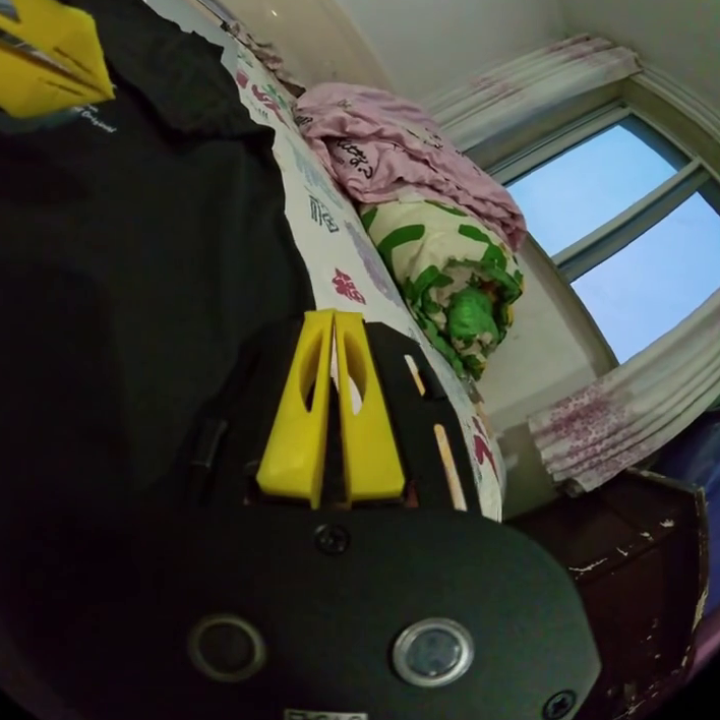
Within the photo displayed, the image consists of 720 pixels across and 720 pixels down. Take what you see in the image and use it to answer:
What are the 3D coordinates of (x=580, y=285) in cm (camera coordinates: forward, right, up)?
(134.5, 128.1, 37.6)

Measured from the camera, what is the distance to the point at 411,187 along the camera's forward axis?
2.271ft

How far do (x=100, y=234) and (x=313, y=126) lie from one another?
751mm

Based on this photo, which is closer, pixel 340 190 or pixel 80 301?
pixel 80 301

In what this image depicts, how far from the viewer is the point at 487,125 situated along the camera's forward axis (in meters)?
1.238

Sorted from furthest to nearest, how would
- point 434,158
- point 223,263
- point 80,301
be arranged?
point 434,158 > point 223,263 > point 80,301

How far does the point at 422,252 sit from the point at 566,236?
5.013 ft

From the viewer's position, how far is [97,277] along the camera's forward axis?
74 millimetres

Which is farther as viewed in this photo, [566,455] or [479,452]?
[566,455]

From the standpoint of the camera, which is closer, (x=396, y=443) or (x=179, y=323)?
(x=396, y=443)

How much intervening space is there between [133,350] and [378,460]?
0.299 feet

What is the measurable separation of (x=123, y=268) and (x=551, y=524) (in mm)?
1317

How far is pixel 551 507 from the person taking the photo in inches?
35.40

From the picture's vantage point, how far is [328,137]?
2.117 ft

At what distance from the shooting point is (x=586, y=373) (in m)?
1.091

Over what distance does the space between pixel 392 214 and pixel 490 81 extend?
1.637 m

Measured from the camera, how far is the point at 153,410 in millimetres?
84

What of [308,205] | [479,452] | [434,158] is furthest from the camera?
[434,158]

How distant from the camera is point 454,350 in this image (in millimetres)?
929

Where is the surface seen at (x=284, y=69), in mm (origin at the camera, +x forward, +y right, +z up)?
(925, -354, 1454)

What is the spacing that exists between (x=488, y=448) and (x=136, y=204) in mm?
714

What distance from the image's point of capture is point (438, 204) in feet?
2.259

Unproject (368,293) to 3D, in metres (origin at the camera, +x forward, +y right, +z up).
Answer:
(0.370, 0.012, 0.087)
